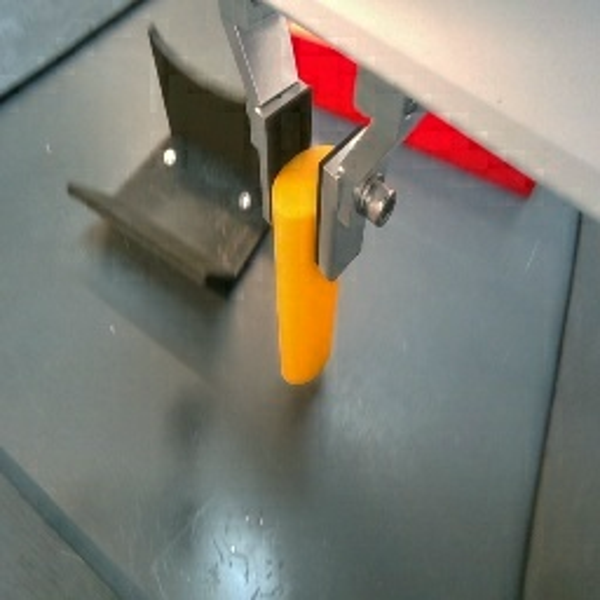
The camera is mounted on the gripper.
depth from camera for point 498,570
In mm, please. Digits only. 187
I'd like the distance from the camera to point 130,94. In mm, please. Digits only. 361
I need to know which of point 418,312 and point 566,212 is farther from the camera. point 566,212
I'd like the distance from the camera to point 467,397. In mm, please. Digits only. 228
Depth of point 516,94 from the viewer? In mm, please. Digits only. 61
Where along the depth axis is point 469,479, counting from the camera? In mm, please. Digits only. 206
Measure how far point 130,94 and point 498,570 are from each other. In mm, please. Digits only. 411
